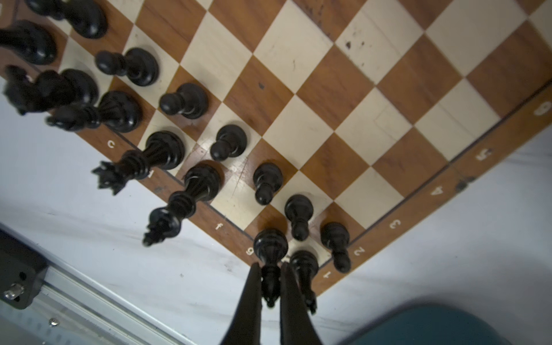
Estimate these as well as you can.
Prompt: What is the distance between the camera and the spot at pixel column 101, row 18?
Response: Its depth is about 87 mm.

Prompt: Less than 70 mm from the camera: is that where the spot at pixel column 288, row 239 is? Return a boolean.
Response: False

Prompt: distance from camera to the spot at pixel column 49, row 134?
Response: It's about 132 mm away.

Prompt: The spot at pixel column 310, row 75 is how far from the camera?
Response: The spot at pixel column 310, row 75 sits about 88 mm away.

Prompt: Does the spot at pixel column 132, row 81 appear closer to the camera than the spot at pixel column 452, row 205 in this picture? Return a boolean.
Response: True

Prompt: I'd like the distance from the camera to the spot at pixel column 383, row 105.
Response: About 88 mm.

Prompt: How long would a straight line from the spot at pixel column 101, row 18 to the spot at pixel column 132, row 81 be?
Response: Estimated: 28 mm.

